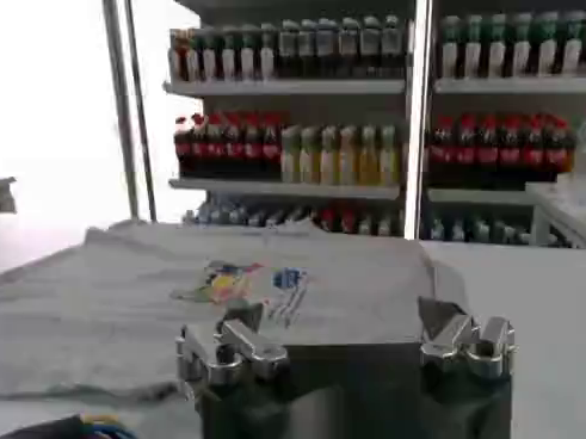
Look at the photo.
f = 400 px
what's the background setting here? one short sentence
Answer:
It looks like a shop, with shelves of bottled drinks at the back.
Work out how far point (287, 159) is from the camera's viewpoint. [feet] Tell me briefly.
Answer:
4.4ft.
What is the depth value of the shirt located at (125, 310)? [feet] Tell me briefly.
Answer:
Roughly 1.3ft.
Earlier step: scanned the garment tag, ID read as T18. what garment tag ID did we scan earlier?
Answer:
The scanned garment tag ID was T18.
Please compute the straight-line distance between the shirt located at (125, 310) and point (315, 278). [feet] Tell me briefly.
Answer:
Just about 0.6ft.
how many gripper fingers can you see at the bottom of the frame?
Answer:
two fingers
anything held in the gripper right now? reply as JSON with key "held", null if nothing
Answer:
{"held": null}
